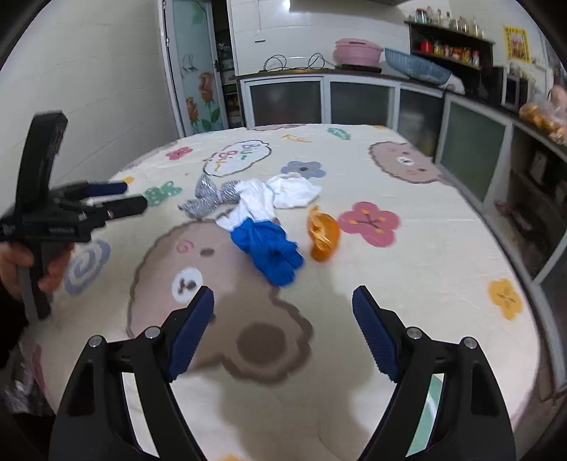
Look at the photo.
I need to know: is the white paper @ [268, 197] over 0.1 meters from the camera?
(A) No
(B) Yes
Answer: (B) Yes
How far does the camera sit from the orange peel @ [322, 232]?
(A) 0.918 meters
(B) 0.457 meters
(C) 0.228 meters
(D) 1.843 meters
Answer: (C) 0.228 meters
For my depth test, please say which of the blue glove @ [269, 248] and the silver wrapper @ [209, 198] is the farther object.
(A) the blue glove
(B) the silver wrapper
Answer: (B) the silver wrapper
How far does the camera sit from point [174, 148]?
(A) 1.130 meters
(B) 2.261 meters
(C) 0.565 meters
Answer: (C) 0.565 meters
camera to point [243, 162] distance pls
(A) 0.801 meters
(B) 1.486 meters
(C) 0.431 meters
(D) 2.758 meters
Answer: (C) 0.431 meters
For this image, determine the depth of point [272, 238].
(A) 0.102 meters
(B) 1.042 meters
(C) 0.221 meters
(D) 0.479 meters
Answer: (C) 0.221 meters
